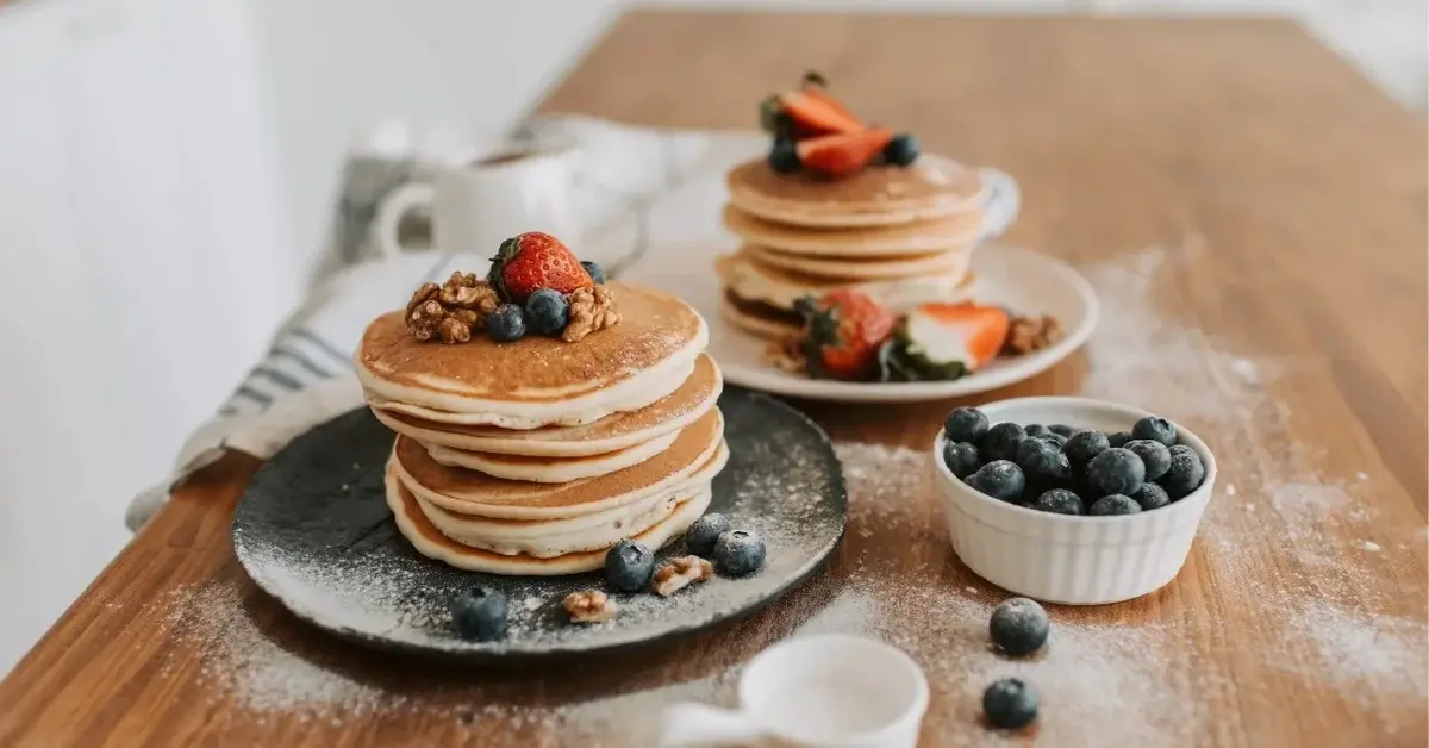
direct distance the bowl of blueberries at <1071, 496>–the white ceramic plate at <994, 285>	0.281 meters
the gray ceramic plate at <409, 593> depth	0.618 meters
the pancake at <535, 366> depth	0.631 meters
